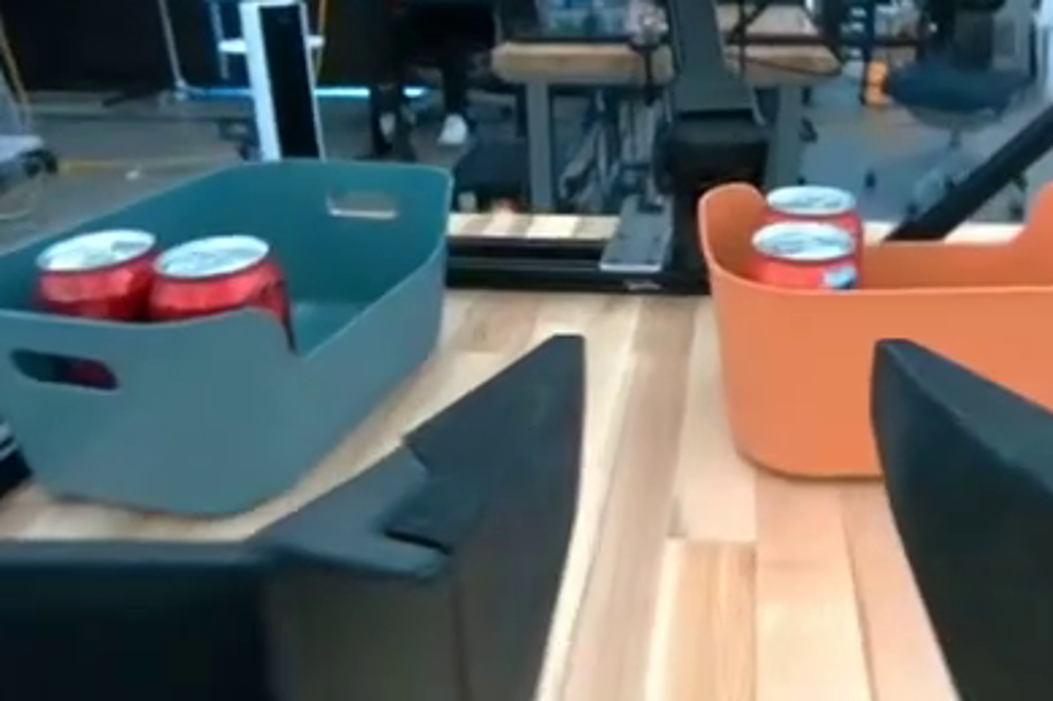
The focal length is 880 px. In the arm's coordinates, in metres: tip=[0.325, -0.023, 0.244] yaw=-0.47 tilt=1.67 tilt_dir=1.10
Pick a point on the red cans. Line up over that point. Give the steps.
Red cans: at (169, 277)
Going straight down, the gripper lands: below the picture
Error right in the picture ≈ -0.266 m
Error up in the picture ≈ 0.333 m
Picture right, in the arm's axes = (cos(yaw), sin(yaw)) = (cos(-0.47), sin(-0.47)) = (0.892, -0.453)
Picture up, in the arm's axes = (-sin(yaw), cos(yaw)) = (0.453, 0.892)
Move = error right × picture right + error up × picture up = -0.266 × (0.892, -0.453) + 0.333 × (0.453, 0.892) = (-0.086, 0.418) m
New position = tip + move = (0.325, -0.023) + (-0.086, 0.418) = (0.239, 0.395) m
Distance to move = √((-0.086)² + 0.418²) = 0.427 m
Lined up already (within 0.02 m)? 0.427 ≥ 0.02, so no
